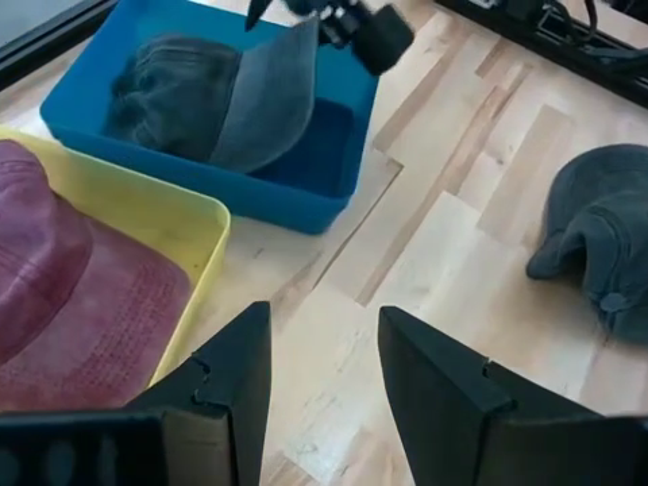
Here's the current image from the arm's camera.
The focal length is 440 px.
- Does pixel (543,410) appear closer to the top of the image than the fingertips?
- no
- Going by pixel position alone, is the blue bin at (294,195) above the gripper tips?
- yes
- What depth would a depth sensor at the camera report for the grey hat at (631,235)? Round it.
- about 33cm
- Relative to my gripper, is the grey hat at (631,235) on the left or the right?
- right
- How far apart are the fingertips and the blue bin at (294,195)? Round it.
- about 24cm
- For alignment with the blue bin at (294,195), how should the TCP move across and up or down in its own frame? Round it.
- left: 1cm, down: 2cm
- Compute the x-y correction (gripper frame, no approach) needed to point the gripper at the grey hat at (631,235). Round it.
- right: 24cm, down: 5cm
